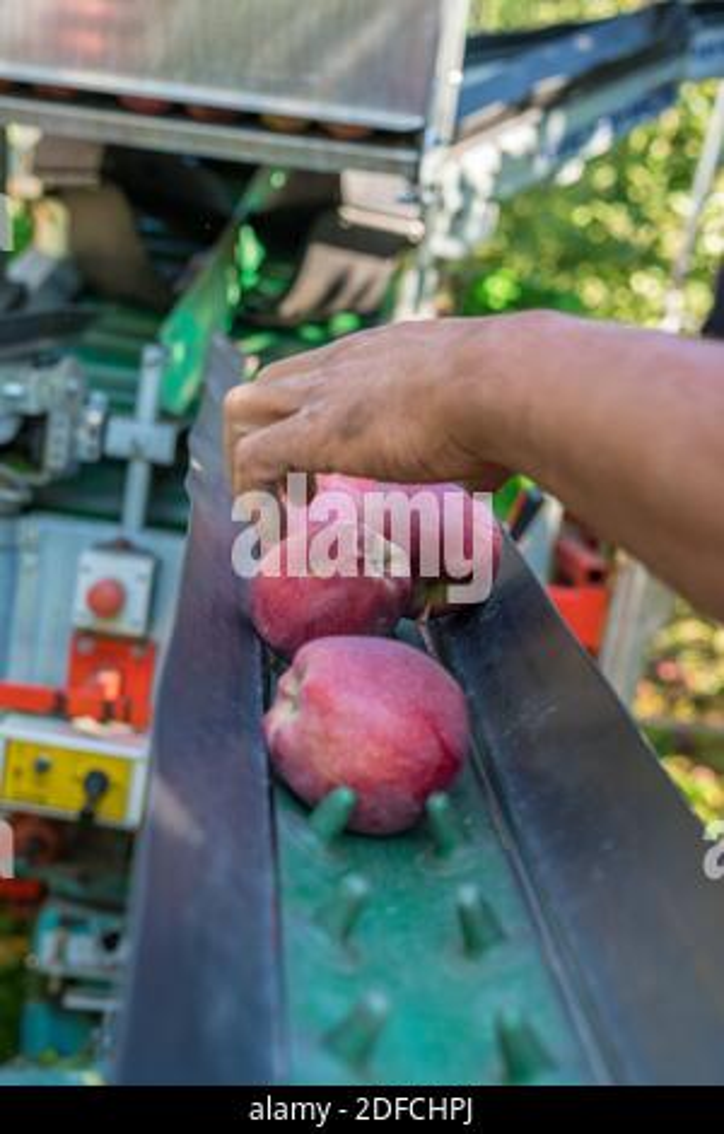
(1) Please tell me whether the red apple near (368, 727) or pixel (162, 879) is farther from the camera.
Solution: red apple near (368, 727)
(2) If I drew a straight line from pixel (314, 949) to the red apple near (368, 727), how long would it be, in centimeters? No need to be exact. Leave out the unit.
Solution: 14
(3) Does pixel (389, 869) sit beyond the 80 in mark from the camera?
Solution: No
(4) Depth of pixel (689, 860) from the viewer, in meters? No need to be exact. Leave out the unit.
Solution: 0.84
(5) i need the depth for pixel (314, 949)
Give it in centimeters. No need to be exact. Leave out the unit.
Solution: 80
